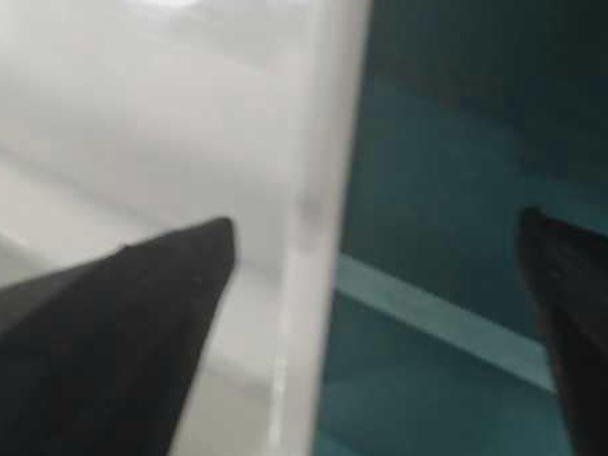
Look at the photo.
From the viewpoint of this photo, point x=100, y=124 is 24.8 cm away.
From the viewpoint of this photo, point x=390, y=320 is 22.3 cm away.
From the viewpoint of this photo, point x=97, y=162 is 25.7 cm away.
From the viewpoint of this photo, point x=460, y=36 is 17.5 cm away.
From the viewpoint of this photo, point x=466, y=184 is 19.0 cm away.
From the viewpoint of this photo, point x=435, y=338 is 21.7 cm away.
